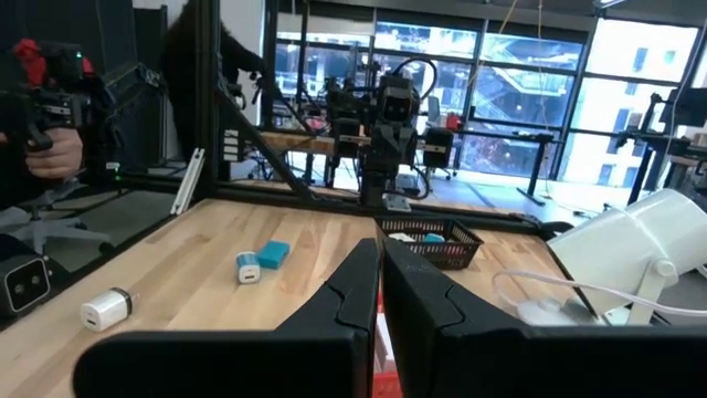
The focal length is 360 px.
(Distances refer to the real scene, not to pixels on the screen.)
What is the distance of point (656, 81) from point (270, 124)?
4661 millimetres

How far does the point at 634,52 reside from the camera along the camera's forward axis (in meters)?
4.09

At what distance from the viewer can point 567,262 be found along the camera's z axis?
1.419ft

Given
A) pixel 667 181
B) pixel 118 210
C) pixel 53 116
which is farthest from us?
pixel 667 181

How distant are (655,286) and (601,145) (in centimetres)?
486.9

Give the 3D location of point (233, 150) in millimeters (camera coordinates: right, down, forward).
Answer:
(-273, -103, 831)

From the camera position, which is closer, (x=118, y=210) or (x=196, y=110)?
(x=196, y=110)

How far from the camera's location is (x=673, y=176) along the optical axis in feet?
10.25

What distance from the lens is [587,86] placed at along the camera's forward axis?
13.891 ft

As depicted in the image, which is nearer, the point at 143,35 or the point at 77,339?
the point at 77,339

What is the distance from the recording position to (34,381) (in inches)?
11.57

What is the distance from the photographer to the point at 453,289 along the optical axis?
2.83 inches

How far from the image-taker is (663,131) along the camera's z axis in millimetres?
3313

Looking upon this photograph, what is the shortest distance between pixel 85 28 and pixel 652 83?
18.686ft

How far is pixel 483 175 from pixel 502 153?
352 millimetres

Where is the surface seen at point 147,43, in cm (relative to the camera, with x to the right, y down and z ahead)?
(-190.1, -141.4, 331.8)

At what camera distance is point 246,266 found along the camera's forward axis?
18.41 inches

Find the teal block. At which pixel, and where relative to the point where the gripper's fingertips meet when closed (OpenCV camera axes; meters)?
(273, 253), offset (-0.126, 0.067, 0.424)
